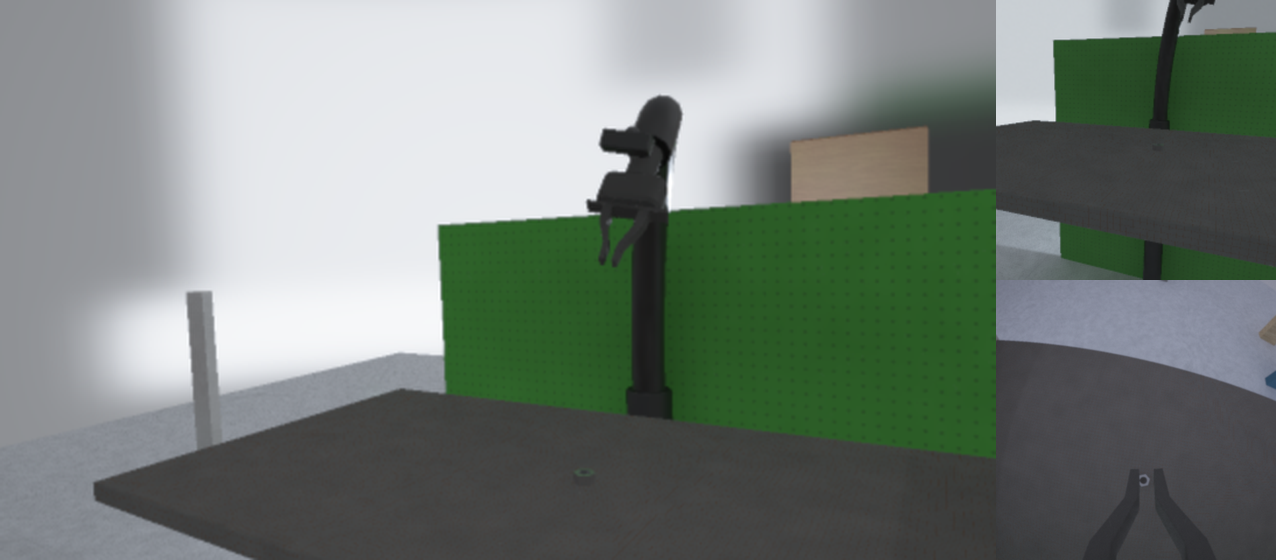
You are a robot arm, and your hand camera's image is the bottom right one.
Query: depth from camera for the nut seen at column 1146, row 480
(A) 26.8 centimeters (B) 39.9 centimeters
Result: (B) 39.9 centimeters
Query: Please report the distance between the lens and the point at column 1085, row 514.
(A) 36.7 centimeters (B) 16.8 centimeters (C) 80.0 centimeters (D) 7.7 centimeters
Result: (A) 36.7 centimeters
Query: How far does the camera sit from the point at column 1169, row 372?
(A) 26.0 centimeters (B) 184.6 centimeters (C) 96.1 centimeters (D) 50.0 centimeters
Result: (D) 50.0 centimeters
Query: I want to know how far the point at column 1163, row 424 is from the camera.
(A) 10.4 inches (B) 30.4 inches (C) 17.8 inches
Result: (C) 17.8 inches
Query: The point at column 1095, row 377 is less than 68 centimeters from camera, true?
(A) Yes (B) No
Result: (A) Yes
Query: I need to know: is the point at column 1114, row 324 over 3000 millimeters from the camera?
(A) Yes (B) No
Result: (B) No
